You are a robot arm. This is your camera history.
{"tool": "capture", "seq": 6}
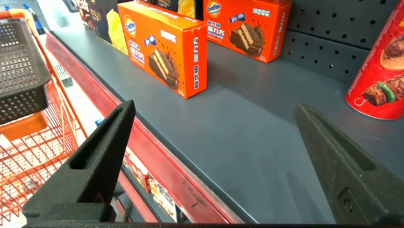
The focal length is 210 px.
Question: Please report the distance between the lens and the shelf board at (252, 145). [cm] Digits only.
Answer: 26.0

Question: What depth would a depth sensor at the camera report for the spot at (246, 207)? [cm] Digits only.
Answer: 20.7

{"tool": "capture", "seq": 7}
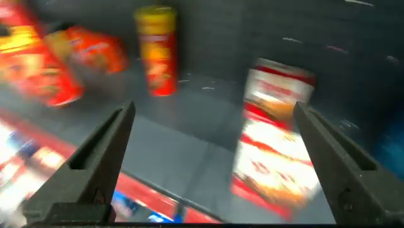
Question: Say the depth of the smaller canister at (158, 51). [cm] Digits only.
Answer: 48.3

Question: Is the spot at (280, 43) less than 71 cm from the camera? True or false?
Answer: true

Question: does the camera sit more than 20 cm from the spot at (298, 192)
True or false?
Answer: true

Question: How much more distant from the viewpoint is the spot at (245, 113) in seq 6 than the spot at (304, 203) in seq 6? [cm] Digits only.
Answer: 9.4

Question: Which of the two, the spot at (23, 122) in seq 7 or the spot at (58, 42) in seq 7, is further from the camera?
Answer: spot at (58, 42) in seq 7

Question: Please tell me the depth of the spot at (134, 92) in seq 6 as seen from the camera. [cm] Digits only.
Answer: 34.4

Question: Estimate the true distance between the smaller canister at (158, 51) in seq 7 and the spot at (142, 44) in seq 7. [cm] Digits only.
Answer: 11.1

